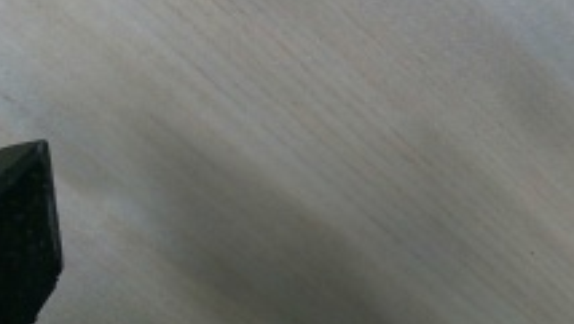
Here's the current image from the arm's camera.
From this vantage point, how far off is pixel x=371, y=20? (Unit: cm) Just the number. 11.8
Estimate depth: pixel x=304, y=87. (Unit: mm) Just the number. 119
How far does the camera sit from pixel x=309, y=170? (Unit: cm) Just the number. 12.4
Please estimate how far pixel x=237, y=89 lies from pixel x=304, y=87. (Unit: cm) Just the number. 1.4
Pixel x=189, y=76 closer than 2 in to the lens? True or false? False.
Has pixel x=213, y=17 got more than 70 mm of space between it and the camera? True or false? True.
